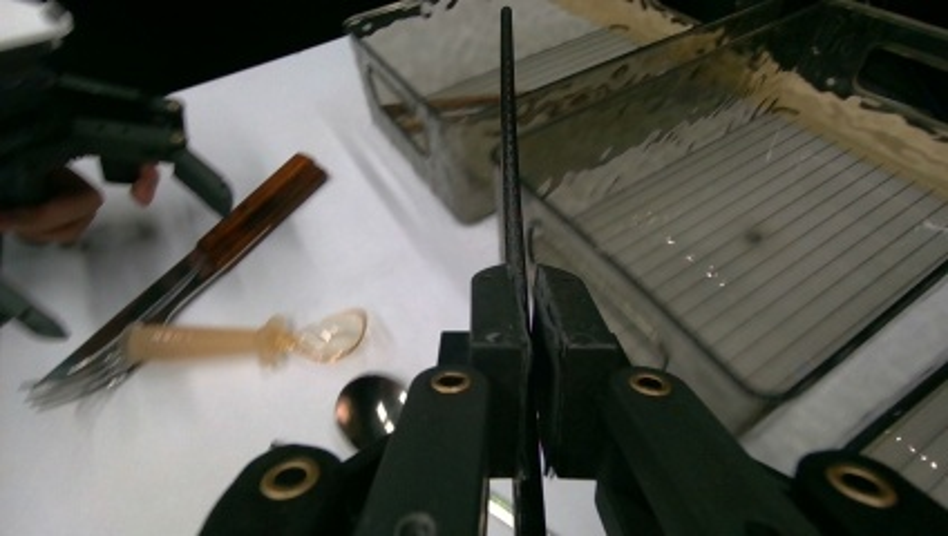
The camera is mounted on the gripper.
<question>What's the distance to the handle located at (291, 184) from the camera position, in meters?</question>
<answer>0.330</answer>
